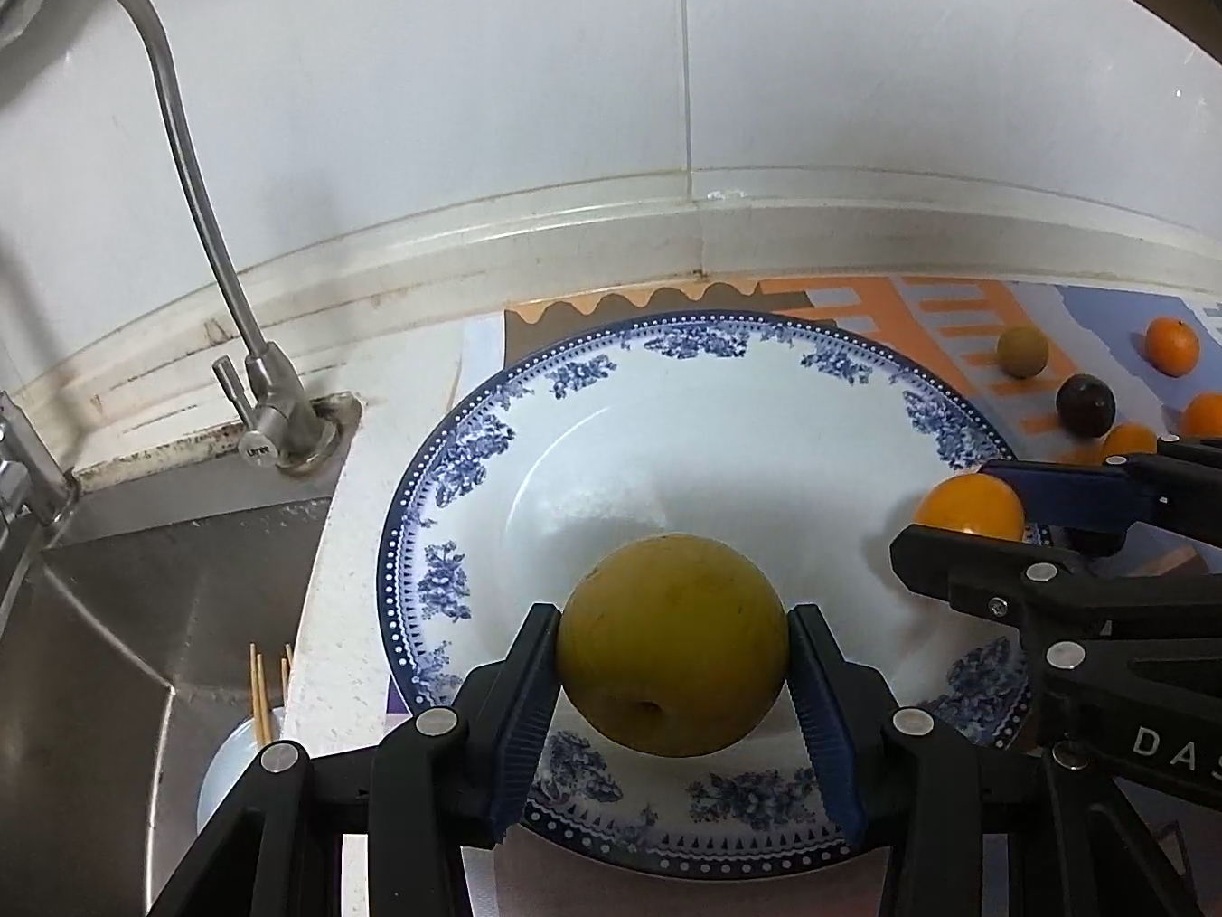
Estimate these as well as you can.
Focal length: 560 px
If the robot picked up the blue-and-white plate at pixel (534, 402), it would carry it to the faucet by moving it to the left in the frame.
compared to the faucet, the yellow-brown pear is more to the right in this shot.
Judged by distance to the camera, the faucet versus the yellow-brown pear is farther.
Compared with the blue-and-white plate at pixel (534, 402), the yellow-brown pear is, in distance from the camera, closer.
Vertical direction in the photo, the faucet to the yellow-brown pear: down.
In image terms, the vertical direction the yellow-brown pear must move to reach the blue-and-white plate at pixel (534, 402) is up.
